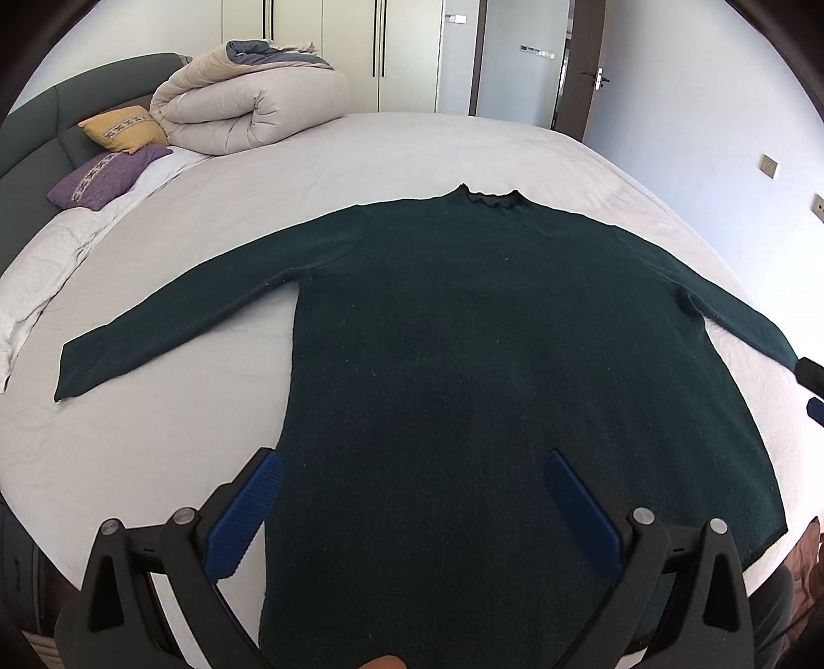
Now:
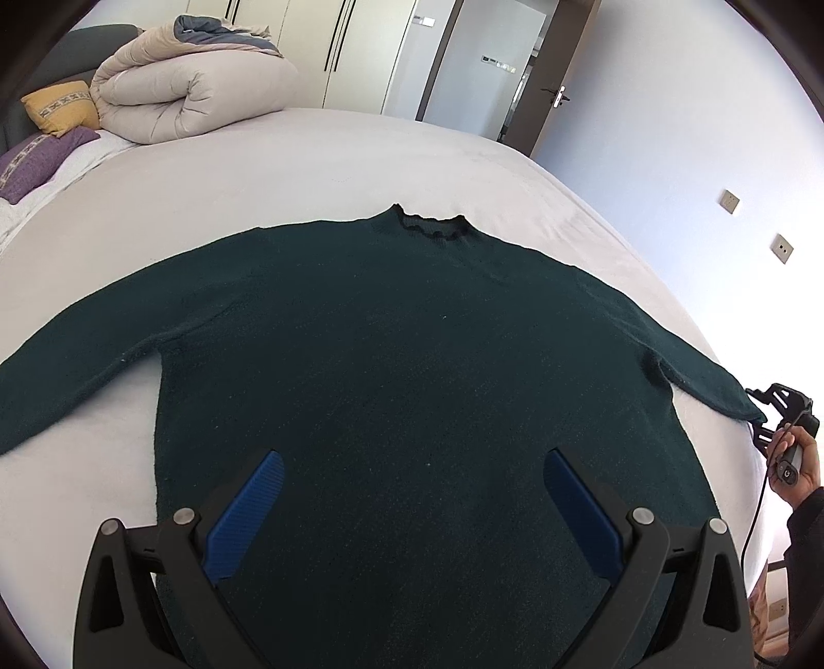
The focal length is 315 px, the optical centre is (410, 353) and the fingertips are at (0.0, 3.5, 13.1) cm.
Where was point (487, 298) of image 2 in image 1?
[539, 246]
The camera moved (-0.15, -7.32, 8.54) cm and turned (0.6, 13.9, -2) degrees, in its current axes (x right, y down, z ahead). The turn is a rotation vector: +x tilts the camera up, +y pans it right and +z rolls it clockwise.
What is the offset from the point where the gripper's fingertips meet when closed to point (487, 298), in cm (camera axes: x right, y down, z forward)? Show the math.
In image 1: (539, 246)
Lens distortion: too large to triangulate
Depth by eye ≈ 30.4 cm
Right of the camera ≈ 7.7 cm
Down from the camera ≈ -5.5 cm
Offset = (right, down, depth) - fingertips = (7.7, -5.5, 30.4) - (0.0, 3.5, 13.1) = (7.7, -9.0, 17.3) cm
Would closing now pinch that exact spot? no
